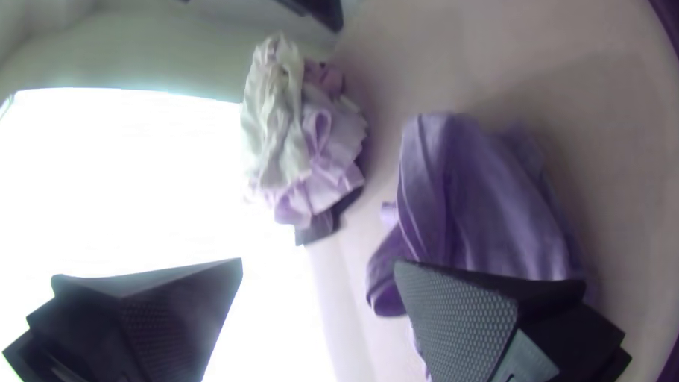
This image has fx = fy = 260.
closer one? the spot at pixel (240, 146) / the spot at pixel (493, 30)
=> The spot at pixel (493, 30) is closest.
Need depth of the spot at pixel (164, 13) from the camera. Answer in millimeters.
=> That's 984 mm.
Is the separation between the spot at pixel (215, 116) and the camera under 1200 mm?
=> yep
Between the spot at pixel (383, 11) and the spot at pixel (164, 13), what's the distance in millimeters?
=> It's about 1468 mm.
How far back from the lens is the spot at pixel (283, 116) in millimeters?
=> Around 356 mm.
